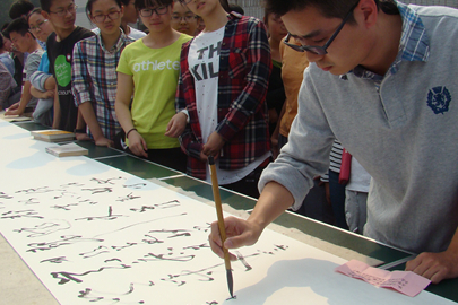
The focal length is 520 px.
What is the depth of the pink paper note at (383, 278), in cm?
104.9
